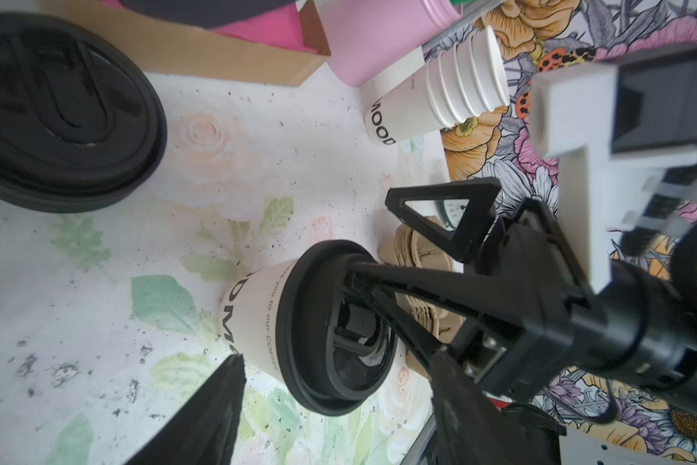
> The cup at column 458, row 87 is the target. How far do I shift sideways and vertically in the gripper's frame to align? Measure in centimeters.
right: 13.9 cm, up: 7.5 cm
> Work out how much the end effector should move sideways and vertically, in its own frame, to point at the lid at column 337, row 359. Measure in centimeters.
left: 0.2 cm, down: 2.9 cm
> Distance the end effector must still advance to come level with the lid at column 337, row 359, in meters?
0.026 m
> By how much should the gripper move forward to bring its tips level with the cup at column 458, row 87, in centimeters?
28.2 cm
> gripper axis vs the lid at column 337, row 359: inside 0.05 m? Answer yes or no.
yes
